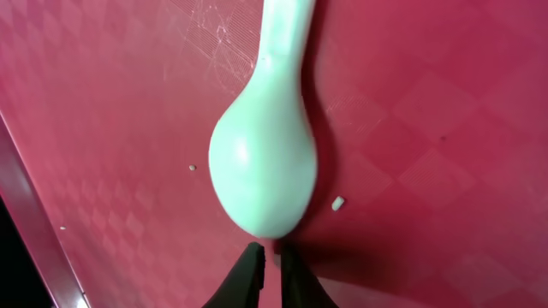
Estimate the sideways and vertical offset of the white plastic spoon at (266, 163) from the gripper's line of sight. 0.1 cm left, then 3.9 cm up.
